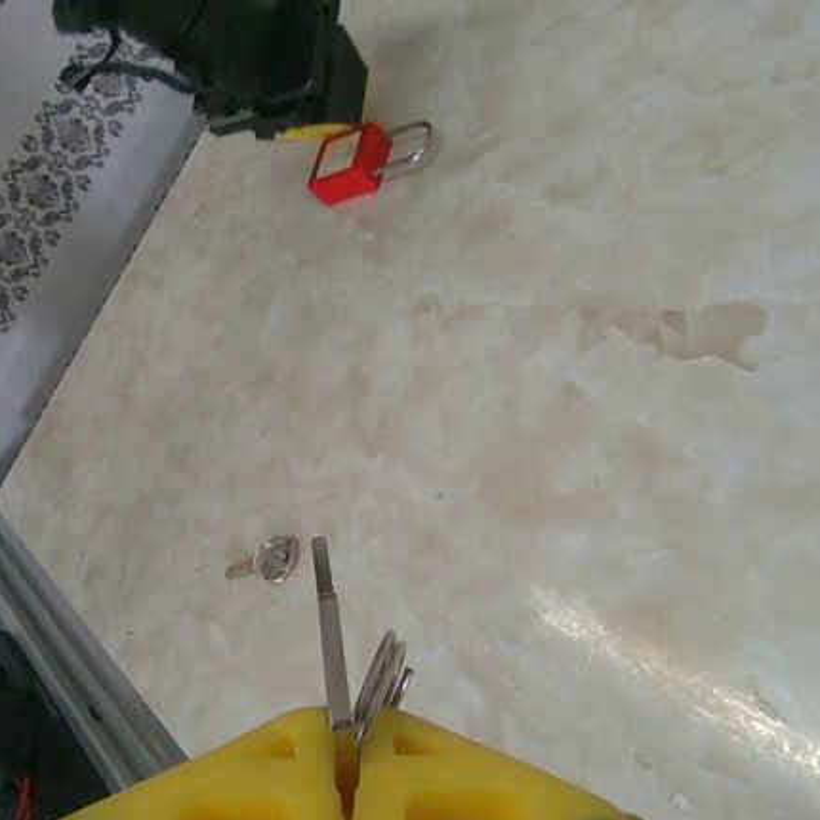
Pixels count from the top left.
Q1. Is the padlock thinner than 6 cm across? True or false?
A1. True.

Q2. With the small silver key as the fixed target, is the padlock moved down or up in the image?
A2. Down.

